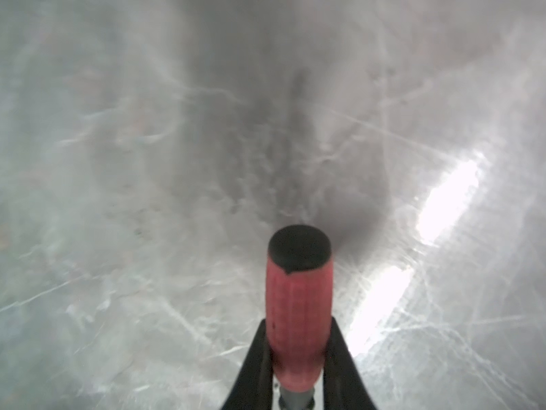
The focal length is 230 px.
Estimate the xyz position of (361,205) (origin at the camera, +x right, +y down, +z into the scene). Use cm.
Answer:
(4.0, 0.0, 9.9)

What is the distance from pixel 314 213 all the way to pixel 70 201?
0.16 metres

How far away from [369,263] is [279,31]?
0.330ft

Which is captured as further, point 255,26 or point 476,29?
point 255,26

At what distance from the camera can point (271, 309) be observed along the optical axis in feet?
0.23

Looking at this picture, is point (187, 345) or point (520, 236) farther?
point (187, 345)

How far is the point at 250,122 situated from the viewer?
105 mm

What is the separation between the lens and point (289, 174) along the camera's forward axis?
0.346ft

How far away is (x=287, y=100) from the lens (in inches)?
3.81

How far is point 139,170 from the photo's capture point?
132 mm

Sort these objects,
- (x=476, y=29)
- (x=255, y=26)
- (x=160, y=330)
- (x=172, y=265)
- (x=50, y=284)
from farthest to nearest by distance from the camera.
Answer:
(x=50, y=284)
(x=160, y=330)
(x=172, y=265)
(x=255, y=26)
(x=476, y=29)

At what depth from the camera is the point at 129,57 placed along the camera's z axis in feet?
0.38

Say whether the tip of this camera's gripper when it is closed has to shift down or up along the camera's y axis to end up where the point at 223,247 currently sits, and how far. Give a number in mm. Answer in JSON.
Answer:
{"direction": "up", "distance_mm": 27}

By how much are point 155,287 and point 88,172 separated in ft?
0.25

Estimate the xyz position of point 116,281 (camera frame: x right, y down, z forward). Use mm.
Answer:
(-105, 48, 164)

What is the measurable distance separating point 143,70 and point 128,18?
0.069 ft

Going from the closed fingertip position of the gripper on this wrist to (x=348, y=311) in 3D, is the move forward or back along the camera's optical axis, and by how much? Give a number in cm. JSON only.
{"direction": "forward", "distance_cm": 2.0}

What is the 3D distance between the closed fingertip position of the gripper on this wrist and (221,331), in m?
0.07

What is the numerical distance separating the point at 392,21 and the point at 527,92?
5.1 centimetres

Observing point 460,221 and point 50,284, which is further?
point 50,284

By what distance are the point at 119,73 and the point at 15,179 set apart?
11.9 centimetres

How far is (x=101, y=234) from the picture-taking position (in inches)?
6.17

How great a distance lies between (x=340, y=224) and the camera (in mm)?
104

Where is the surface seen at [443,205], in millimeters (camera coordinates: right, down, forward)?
(69, 0, 89)

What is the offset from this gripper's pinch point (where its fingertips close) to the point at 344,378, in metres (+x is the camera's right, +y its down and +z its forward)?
(0.011, -0.007, -0.037)

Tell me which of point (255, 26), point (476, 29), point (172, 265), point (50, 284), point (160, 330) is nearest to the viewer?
point (476, 29)

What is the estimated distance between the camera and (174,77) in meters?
0.11
